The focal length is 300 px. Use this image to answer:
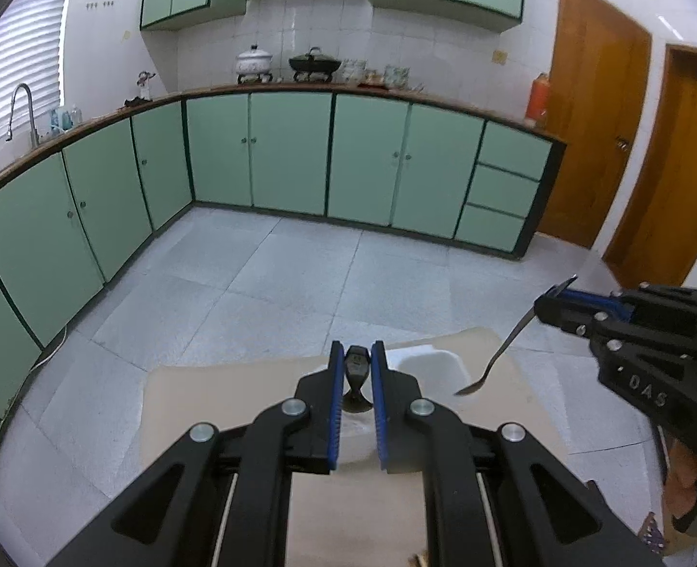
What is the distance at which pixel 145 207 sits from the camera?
4.340 ft

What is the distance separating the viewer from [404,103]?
1.190 m

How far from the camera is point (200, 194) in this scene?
1742 mm

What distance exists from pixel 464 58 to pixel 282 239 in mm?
1595

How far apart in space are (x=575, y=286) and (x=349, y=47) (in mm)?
2094

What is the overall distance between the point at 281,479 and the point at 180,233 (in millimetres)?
1829

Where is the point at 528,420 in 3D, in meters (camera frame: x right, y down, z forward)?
(0.262, 0.203, 0.344)

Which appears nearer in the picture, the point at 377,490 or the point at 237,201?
the point at 377,490

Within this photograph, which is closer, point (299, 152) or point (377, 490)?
point (377, 490)

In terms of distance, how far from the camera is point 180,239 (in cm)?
150.3

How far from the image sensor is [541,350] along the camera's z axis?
1.088m

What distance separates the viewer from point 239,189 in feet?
5.479

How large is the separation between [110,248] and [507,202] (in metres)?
2.054

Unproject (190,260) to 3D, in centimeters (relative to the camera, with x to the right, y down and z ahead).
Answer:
(-81.5, -11.6, 137.0)

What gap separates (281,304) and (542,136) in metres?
1.483

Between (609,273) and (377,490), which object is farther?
(609,273)

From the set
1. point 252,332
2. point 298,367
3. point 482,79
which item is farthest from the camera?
point 482,79

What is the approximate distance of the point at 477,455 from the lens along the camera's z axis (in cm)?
6.1

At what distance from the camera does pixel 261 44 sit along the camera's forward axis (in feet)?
4.895

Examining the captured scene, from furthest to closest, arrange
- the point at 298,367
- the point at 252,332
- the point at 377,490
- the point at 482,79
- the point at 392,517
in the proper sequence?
the point at 482,79
the point at 252,332
the point at 298,367
the point at 377,490
the point at 392,517

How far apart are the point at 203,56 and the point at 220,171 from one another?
109.3cm

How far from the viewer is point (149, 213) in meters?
1.371

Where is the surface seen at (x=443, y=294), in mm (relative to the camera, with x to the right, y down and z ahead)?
(442, 50, 1331)
